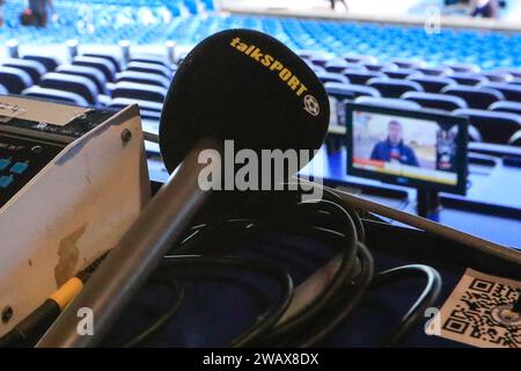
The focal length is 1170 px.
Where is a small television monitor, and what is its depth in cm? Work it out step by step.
Pixel: (408, 147)
Edge pixels: (346, 132), (466, 161)
Span in pixels = sqrt((466 - 346)**2 + (161 - 132)**2) = 123 px
True span ~ 38.0 cm
Depth = focal length * true span / span in pixels = 1170 * 38.0 / 123 = 361.5 cm
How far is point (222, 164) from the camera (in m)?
1.659
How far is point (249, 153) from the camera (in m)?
1.678
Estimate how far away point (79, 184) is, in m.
1.676
